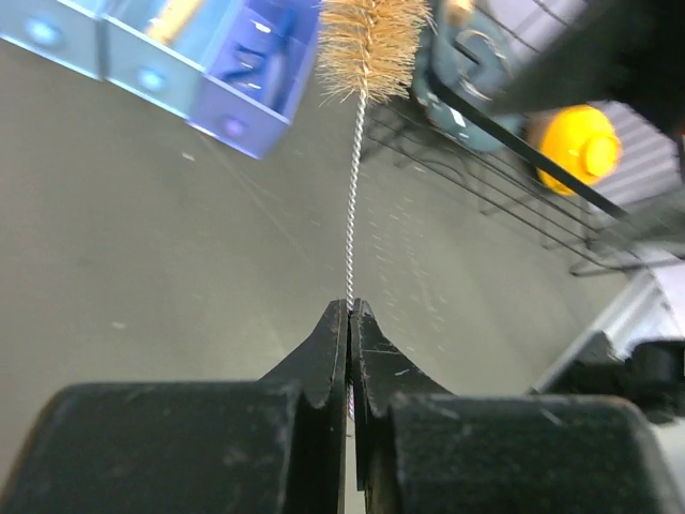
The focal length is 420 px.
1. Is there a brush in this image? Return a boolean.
True
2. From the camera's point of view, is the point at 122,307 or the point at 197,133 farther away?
The point at 197,133 is the farther one.
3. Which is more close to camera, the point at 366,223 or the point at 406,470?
The nearer one is the point at 406,470.
